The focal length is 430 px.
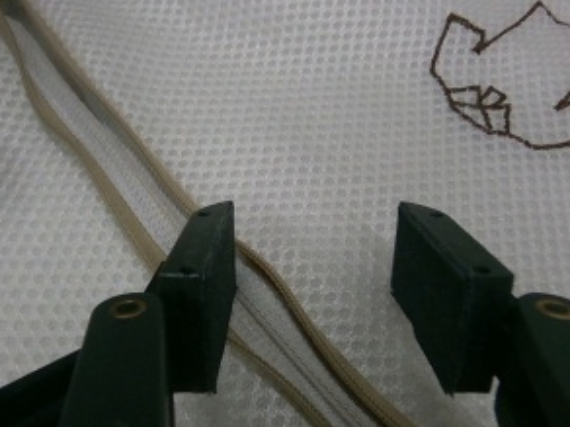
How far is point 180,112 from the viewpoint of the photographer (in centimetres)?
13.2

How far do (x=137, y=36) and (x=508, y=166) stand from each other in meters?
0.127

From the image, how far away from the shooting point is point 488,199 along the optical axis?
0.120 metres

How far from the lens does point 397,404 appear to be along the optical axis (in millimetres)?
97

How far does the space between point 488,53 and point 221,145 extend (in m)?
0.096

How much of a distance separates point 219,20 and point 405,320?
11.6cm

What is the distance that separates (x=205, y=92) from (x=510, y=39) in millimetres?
107

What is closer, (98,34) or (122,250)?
(122,250)

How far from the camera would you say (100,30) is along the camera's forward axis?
5.70 inches

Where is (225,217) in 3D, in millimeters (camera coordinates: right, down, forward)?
(-12, 1, 85)

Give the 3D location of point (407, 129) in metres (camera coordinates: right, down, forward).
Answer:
(0.037, -0.026, 0.130)

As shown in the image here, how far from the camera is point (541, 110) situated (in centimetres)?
13.4

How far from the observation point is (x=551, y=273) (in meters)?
0.110

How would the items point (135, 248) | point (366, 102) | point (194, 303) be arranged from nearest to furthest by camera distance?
1. point (194, 303)
2. point (135, 248)
3. point (366, 102)

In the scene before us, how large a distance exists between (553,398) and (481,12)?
0.472 feet

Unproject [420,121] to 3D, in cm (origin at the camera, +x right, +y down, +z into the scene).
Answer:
(4.2, -2.8, 13.1)

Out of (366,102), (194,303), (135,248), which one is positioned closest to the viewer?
(194,303)

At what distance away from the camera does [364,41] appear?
145 mm

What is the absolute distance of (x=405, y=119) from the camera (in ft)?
0.431

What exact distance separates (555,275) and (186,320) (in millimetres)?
95

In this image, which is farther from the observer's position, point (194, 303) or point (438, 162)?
point (438, 162)

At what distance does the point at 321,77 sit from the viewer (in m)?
0.138

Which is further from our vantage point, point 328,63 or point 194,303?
point 328,63
